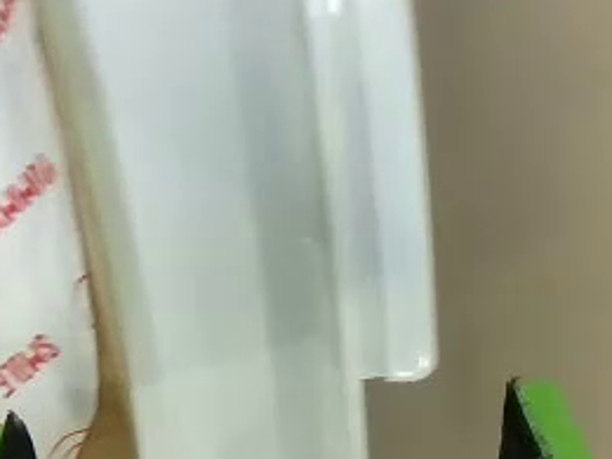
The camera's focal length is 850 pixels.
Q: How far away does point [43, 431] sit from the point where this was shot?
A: 185 millimetres.
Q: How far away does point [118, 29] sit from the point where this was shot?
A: 159 millimetres.
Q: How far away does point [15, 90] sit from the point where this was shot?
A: 160 millimetres.
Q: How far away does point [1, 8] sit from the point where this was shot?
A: 154 millimetres.
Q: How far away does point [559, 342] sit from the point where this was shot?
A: 206 millimetres.
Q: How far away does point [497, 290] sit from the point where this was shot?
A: 199 millimetres.
